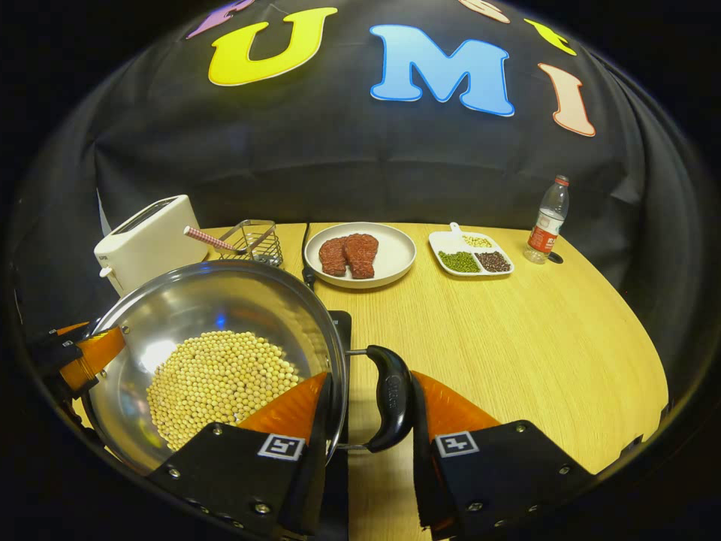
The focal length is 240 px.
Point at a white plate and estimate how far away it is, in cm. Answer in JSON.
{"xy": [394, 260], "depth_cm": 45.9}
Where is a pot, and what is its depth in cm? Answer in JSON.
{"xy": [217, 295], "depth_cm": 21.8}
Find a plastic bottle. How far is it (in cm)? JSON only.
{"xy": [554, 205], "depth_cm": 36.6}
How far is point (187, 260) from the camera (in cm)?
39.6
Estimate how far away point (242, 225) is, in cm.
39.1
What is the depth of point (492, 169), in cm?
48.8
